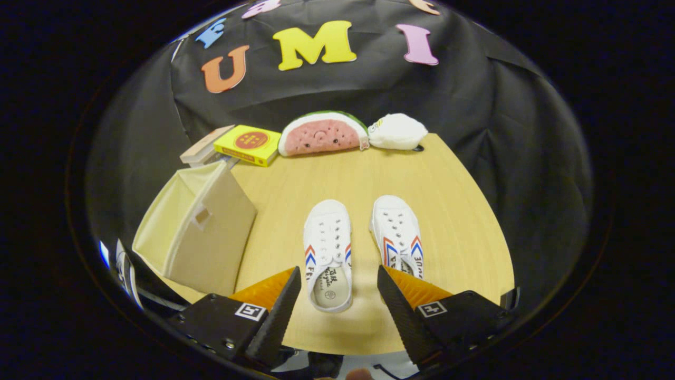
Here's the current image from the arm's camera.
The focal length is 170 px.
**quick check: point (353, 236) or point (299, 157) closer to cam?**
point (353, 236)

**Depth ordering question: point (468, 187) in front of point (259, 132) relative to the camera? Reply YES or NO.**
YES.

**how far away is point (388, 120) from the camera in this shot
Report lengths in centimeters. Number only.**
48.7

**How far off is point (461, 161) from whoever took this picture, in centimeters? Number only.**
80.3

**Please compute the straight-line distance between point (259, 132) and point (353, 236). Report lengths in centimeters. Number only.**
58.0

